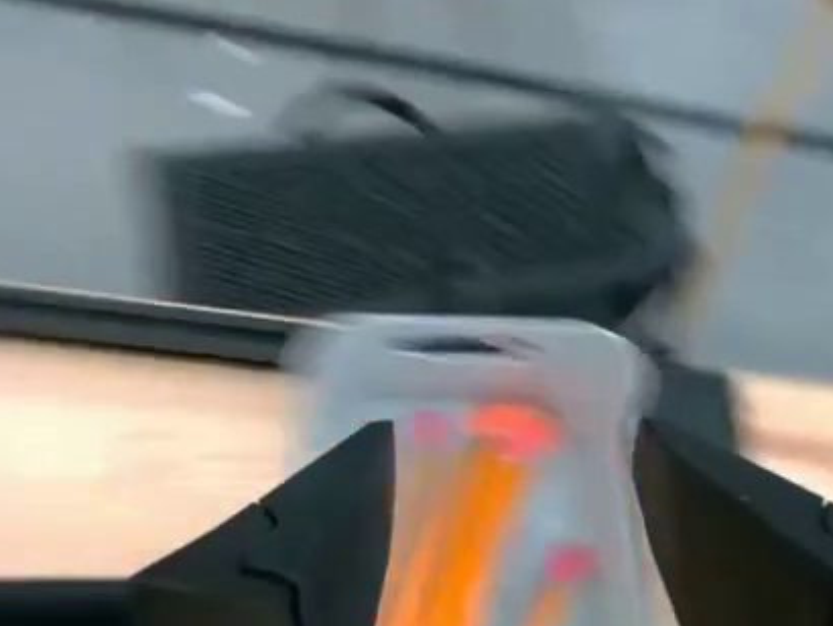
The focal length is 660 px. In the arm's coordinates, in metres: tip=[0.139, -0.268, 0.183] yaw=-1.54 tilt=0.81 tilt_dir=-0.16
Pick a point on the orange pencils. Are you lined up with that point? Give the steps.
Orange pencils: at (468, 555)
Where the gripper would land if lowered vertically: (384, 561)
Offset right in the picture: about 0.036 m
Offset up in the picture: about 0.004 m
Picture right, in the arm's axes = (cos(yaw), sin(yaw)) = (cos(-1.54), sin(-1.54)) = (0.031, -1.000)
Picture up, in the arm's axes = (-sin(yaw), cos(yaw)) = (1.000, 0.031)
Move = offset right * picture right + offset up * picture up = 0.036 * (0.031, -1.000) + 0.004 * (1.000, 0.031) = (0.005, -0.036) m
New position = tip + move = (0.139, -0.268) + (0.005, -0.036) = (0.144, -0.304) m
Distance to move = sqrt(0.005^2 + (-0.036)^2) = 0.036 m
Lined up (within 0.02 m)? 0.036 >= 0.02, so no
